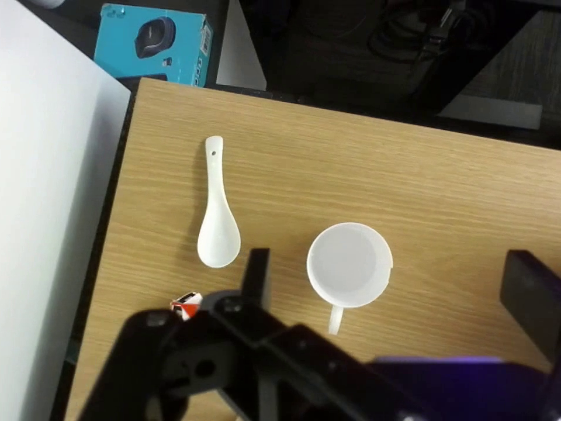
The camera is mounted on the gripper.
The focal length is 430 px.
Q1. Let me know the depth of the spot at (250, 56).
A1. 95.3 cm.

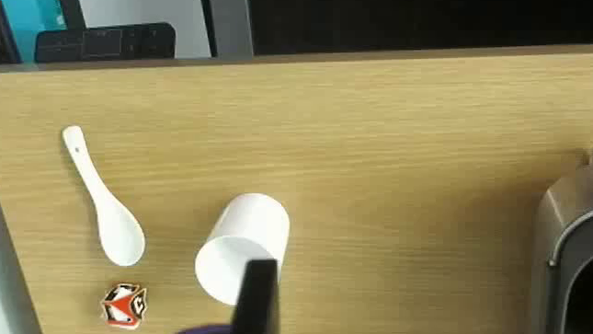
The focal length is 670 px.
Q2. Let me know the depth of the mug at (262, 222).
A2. 58.7 cm.

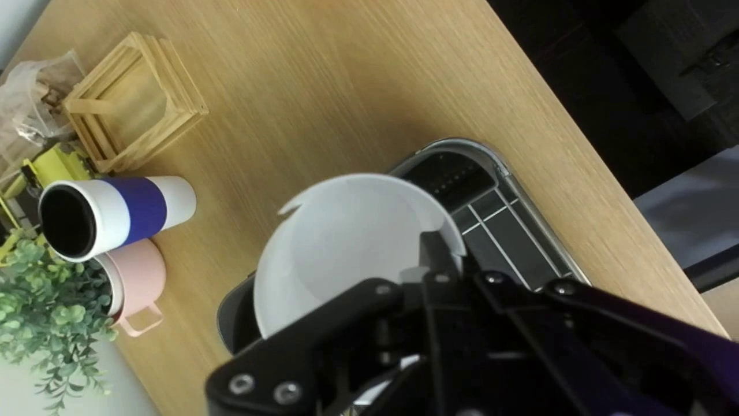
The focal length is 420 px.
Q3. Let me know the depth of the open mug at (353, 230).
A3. 19.8 cm.

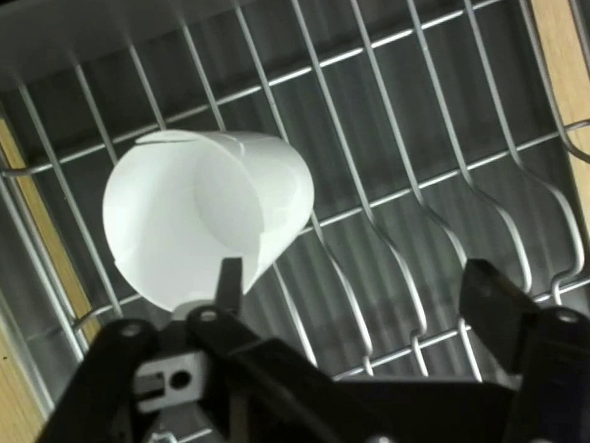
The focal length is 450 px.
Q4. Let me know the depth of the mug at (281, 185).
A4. 20.2 cm.

